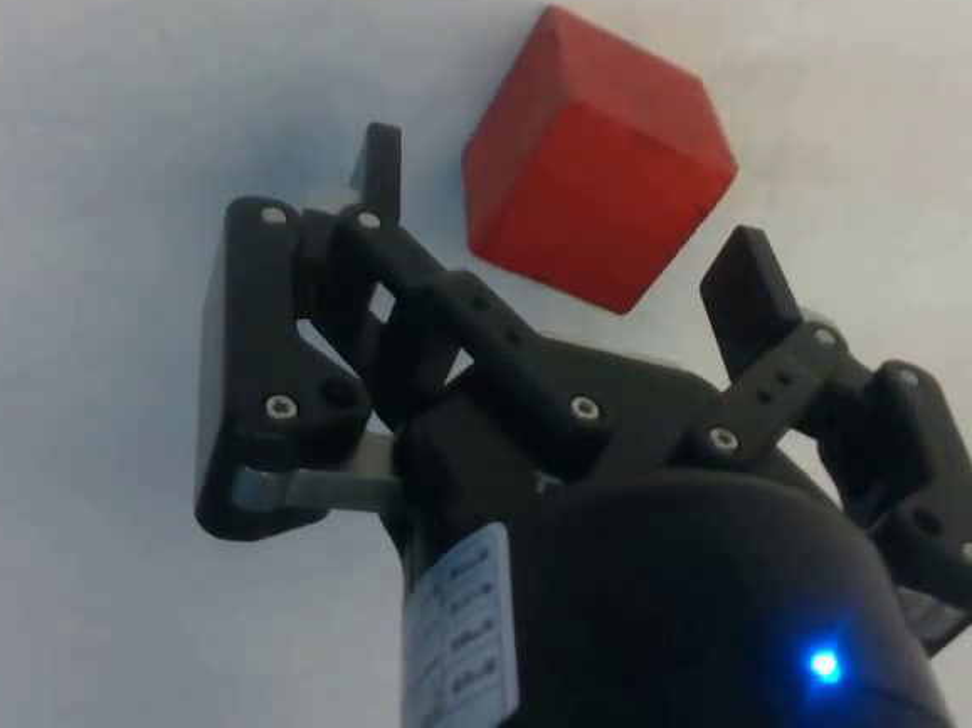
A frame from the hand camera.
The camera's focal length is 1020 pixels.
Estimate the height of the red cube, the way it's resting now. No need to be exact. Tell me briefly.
The red cube rises 2 inches from the tabletop.
